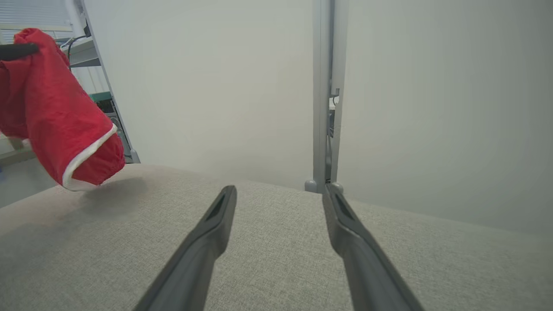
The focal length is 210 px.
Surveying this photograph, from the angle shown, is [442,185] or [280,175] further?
[280,175]

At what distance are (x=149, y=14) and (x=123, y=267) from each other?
2.596 feet

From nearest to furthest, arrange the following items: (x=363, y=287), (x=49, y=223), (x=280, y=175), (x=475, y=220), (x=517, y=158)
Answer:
1. (x=363, y=287)
2. (x=49, y=223)
3. (x=517, y=158)
4. (x=475, y=220)
5. (x=280, y=175)

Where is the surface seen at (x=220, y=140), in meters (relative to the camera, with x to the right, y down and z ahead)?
(-0.195, -0.111, 0.741)

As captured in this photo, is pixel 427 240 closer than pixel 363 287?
No

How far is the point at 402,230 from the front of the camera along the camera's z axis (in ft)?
0.821

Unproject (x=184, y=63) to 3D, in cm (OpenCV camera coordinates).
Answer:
(-29.4, -34.8, 67.8)

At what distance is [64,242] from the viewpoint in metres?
0.255

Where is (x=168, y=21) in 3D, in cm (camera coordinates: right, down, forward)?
(-33.0, -46.3, 64.0)

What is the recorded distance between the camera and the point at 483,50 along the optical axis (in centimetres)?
35.6

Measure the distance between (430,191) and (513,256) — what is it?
0.316m

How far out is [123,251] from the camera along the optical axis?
0.235m

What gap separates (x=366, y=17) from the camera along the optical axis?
1.388 feet

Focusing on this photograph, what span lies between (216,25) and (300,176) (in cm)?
47.8

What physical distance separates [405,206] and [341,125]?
0.259 m

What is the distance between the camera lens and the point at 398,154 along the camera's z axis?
495 millimetres

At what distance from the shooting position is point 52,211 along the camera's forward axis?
0.332 m

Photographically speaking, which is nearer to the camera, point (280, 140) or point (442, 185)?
point (442, 185)

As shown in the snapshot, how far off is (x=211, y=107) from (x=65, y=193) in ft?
1.445

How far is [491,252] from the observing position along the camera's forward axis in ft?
0.687

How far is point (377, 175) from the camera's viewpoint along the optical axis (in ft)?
1.769

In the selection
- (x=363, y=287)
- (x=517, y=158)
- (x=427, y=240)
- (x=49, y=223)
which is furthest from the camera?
(x=517, y=158)

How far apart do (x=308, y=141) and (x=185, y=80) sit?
46.2cm
